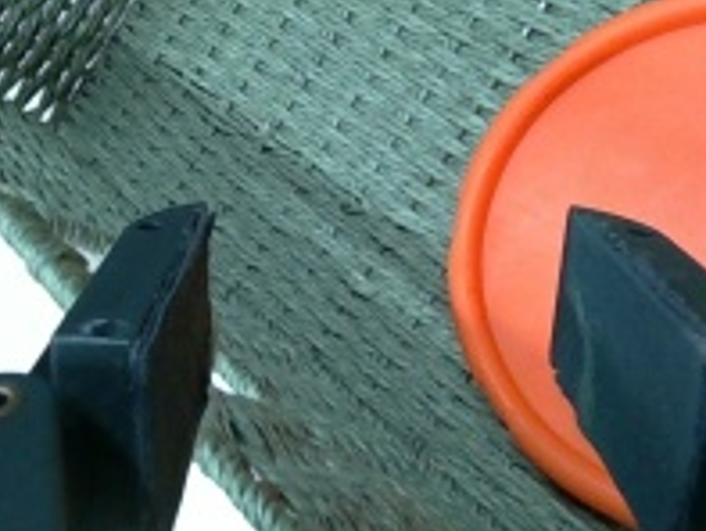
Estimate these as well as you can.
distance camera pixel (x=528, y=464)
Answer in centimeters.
Maybe 23.6 cm.
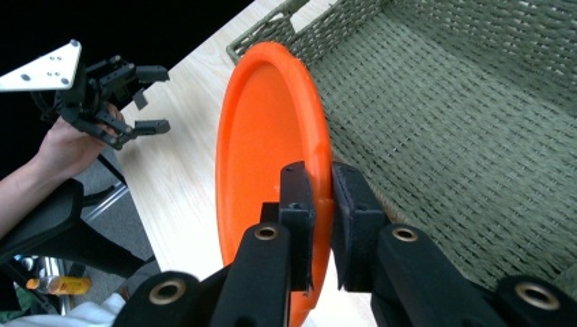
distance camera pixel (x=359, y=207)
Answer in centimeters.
Maybe 7.4 cm.
